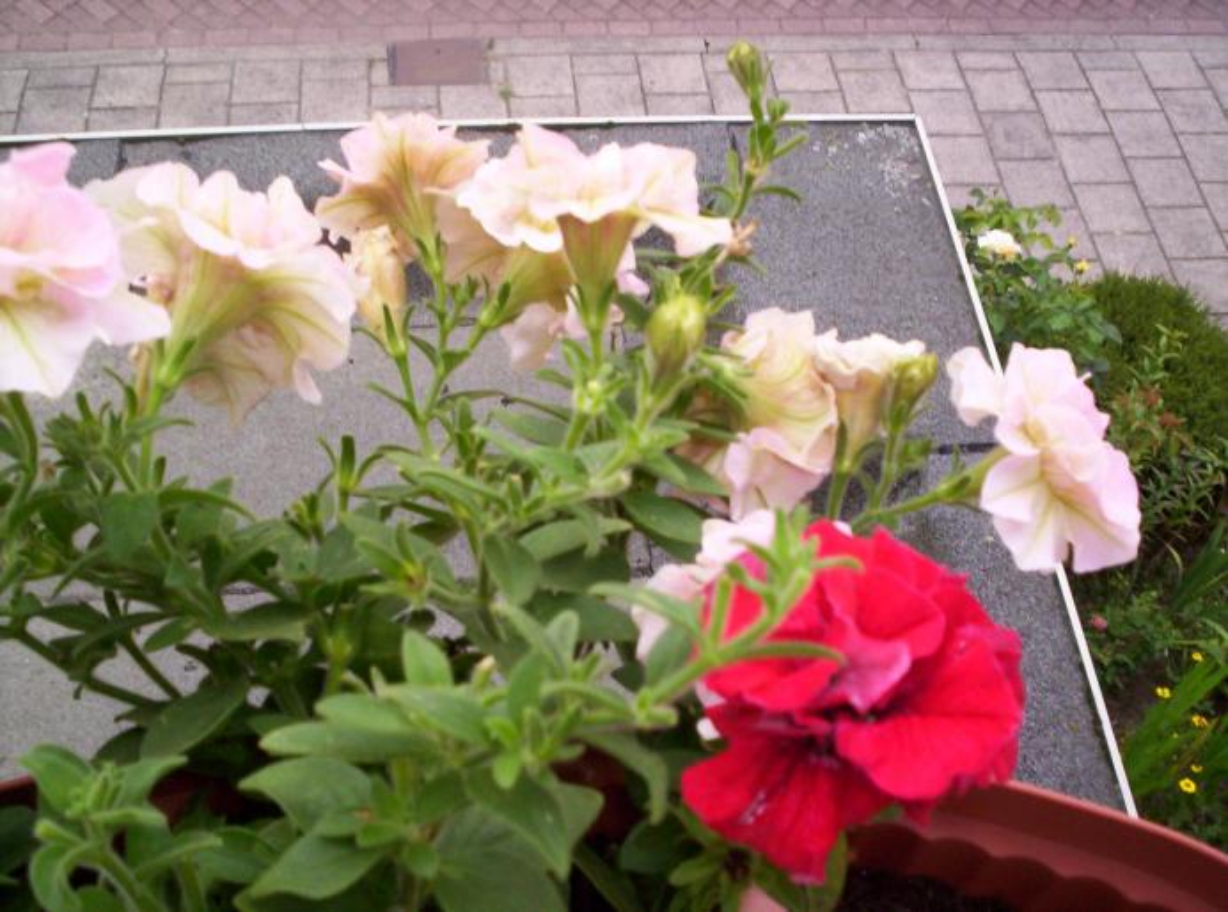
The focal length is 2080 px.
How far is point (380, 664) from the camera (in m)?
0.594
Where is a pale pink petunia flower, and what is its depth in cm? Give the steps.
Position in the image: (1051, 463)
Opposite edges: (975, 350), (1101, 568)
Span in the image = sqrt((1101 - 975)^2 + (568 - 350)^2) = 252 px
Actual span ≈ 6.7 cm
Depth = focal length * actual span / span in the image = 2080 * 6.7 / 252 = 55.3 cm
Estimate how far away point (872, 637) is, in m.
0.488
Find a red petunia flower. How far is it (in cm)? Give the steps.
Position in the image: (859, 707)
Opposite edges: (717, 831), (976, 604)
Span in the image = sqrt((976 - 717)^2 + (831 - 604)^2) = 344 px
Actual span ≈ 8.0 cm
Depth = focal length * actual span / span in the image = 2080 * 8.0 / 344 = 48.4 cm
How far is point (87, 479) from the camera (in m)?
0.561
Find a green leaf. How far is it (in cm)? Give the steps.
Position in the image: (345, 742)
Opposite edges: (261, 739), (432, 747)
Span in the image = sqrt((432 - 261)^2 + (747 - 739)^2) = 171 px
Actual span ≈ 4.2 cm
Depth = focal length * actual span / span in the image = 2080 * 4.2 / 171 = 51.1 cm
